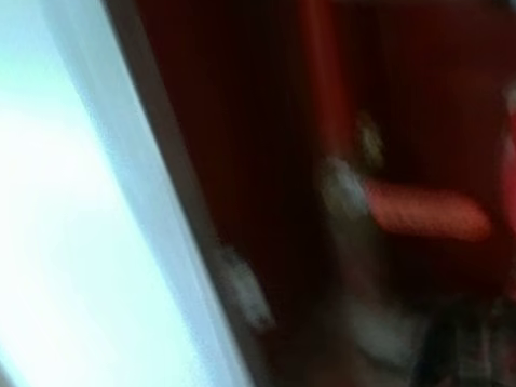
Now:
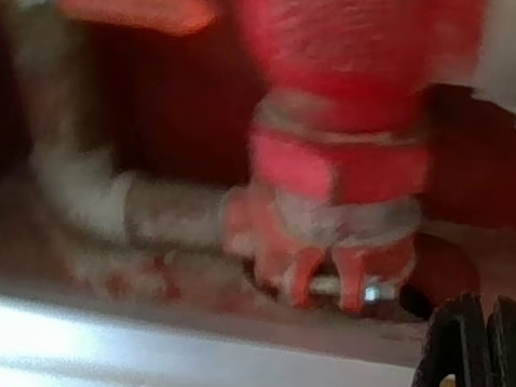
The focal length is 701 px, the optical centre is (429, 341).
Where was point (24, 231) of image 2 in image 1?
[335, 362]
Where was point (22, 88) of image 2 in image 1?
[336, 261]
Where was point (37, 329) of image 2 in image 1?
out of view
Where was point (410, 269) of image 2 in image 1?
out of view
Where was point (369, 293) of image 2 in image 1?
out of view
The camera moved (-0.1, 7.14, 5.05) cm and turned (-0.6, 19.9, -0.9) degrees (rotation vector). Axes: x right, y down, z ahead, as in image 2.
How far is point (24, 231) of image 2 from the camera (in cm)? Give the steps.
In image 1: (335, 362)
Lens distortion: too large to triangulate
Estimated depth ~ 40.3 cm
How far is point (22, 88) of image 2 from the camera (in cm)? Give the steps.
In image 1: (336, 261)
Lens distortion: too large to triangulate
Estimated depth ~ 35.5 cm
